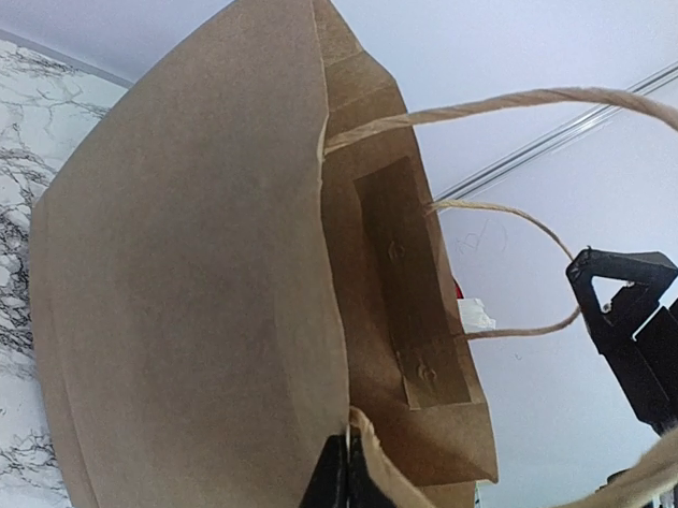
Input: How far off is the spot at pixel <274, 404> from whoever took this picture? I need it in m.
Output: About 0.103 m.
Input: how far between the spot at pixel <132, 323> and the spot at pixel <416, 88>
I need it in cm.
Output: About 63.4 cm.
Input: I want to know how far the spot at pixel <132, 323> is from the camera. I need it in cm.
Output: About 13.9 cm.
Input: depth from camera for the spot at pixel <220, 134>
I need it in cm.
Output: About 12.3 cm.
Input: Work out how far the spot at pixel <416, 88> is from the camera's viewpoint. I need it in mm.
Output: About 621 mm.
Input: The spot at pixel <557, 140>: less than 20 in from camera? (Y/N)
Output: N.
